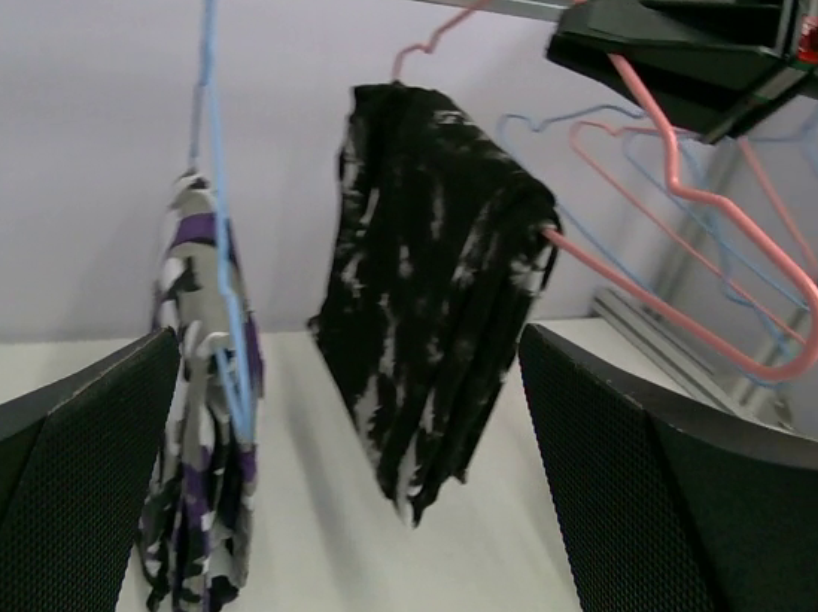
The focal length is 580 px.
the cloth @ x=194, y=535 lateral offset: Left: 0.093 m.
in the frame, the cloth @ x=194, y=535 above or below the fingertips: Below.
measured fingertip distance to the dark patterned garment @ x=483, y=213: 0.167 m.
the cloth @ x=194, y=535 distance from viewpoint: 0.345 m.
